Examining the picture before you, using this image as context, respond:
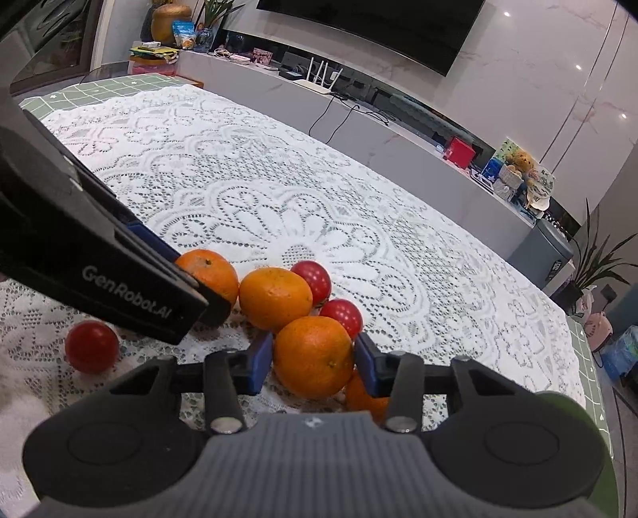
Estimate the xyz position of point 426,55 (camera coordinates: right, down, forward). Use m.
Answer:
(0.569, -1.089, 1.164)

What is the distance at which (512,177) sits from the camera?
1278 mm

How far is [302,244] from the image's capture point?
26.5 cm

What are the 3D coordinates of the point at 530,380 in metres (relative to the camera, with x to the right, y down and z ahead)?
(0.241, 0.125, 0.251)

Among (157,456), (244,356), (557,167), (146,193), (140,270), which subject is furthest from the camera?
(557,167)

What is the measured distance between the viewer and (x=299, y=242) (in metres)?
0.266

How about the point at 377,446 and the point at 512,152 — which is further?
the point at 512,152

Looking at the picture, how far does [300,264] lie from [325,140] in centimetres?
142.4

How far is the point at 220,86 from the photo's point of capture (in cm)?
152.5

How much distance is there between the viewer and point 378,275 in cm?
27.8

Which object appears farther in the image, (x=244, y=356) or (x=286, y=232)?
(x=286, y=232)

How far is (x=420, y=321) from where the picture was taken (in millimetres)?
253

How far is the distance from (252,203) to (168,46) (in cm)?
218.1

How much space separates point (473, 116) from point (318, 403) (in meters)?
1.691

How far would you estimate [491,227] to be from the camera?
133.4 centimetres

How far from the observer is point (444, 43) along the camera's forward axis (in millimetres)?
1082

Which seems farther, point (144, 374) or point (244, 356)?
point (244, 356)

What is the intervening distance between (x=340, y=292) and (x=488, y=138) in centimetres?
161.6

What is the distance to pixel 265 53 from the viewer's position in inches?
61.31

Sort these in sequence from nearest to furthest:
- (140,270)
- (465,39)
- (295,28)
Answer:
1. (140,270)
2. (465,39)
3. (295,28)

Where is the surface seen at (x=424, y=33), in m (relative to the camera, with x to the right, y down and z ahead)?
(0.557, -1.197, 1.095)

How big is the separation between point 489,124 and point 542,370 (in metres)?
1.519

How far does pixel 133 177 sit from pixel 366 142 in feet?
4.414
